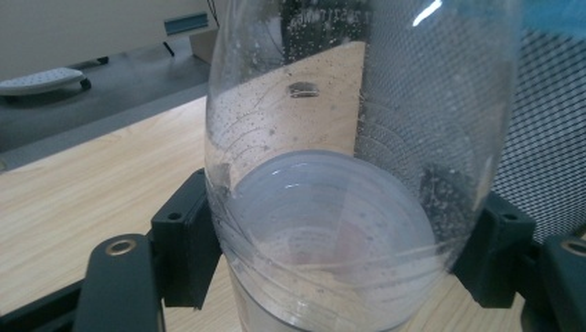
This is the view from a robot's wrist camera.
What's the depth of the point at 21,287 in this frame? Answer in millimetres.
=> 232 millimetres
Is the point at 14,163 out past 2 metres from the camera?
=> no
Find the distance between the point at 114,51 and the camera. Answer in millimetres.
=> 1259 millimetres
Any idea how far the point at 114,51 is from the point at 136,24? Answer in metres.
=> 0.150 metres
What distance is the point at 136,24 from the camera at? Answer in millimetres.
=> 1253 millimetres
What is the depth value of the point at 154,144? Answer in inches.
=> 14.5 inches
